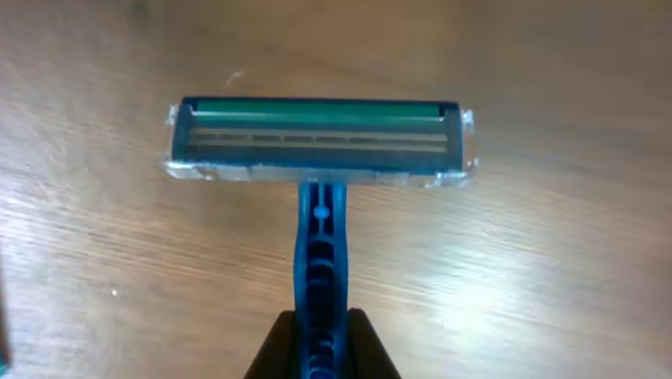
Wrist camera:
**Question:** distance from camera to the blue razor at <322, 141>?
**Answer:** 5.9 centimeters.

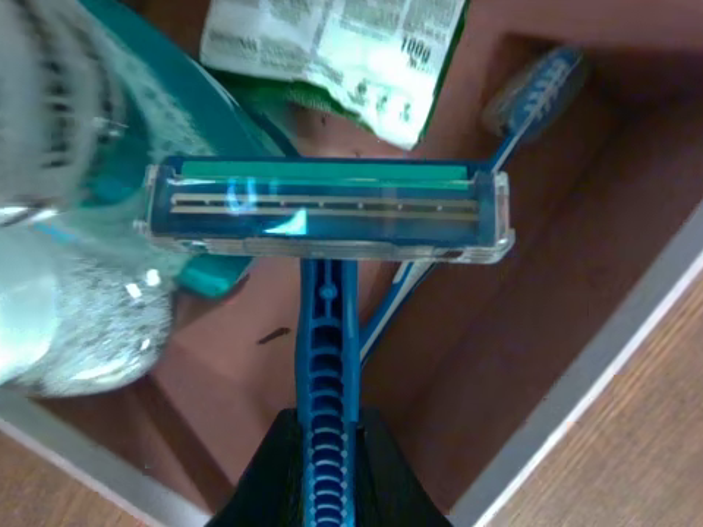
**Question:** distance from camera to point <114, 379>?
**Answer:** 11.5 centimeters.

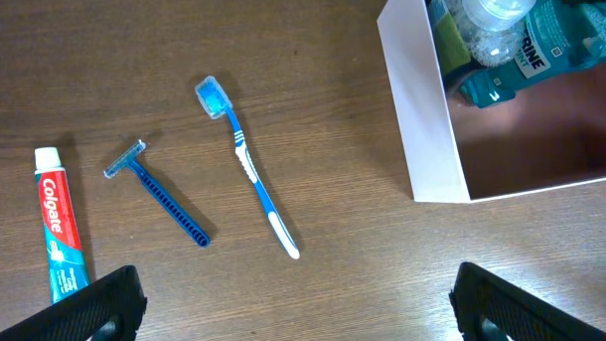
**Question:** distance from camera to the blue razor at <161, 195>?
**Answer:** 29.7 centimeters.

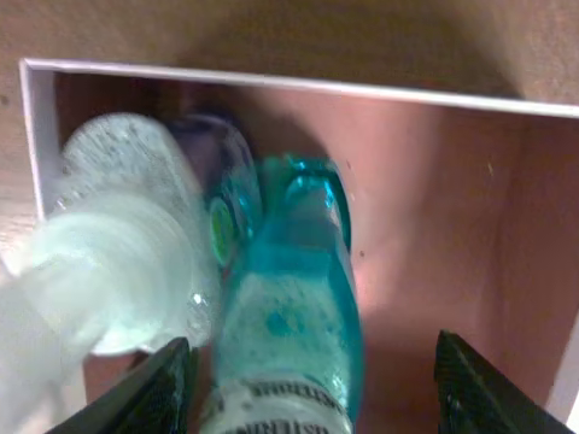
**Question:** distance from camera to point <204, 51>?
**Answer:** 20.2 centimeters.

